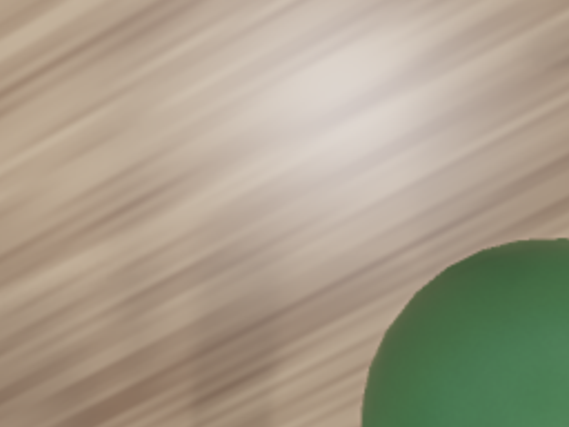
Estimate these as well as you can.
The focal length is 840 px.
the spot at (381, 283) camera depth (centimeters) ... 18
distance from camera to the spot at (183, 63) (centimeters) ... 17
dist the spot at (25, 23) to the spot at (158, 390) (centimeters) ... 8
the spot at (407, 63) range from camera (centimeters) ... 17
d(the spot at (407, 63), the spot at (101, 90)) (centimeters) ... 6
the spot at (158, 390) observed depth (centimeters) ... 19
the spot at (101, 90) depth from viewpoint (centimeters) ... 17
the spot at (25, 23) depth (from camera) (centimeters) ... 17
